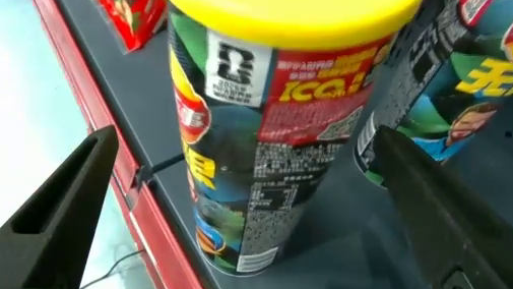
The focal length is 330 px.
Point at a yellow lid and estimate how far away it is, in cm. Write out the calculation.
Location: (317, 7)
Endpoints: (179, 7), (417, 7)
Size in the image = 417 - 179 = 238 px
Physical size ≈ 5.2 cm
Depth = focal length * physical size / size in the image = 330 * 5.2 / 238 = 7.2 cm
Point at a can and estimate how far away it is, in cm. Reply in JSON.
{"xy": [281, 32], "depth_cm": 6.7}
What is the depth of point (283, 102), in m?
0.090
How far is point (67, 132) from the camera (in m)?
1.481
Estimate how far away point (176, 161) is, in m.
0.296
